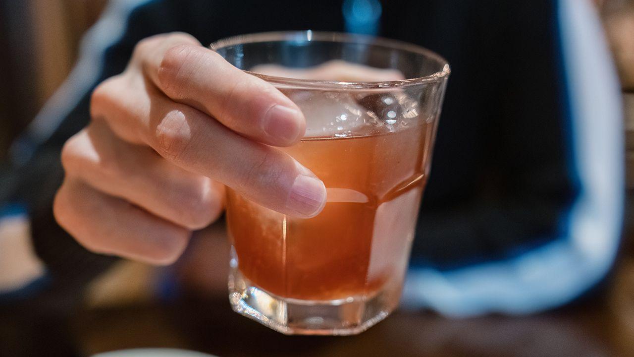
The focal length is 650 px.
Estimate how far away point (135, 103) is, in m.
0.23
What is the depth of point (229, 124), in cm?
19.9
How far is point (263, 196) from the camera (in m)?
0.20
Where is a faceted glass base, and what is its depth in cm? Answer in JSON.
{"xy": [310, 310], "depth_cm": 23.1}
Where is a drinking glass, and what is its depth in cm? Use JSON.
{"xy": [352, 175], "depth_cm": 21.3}
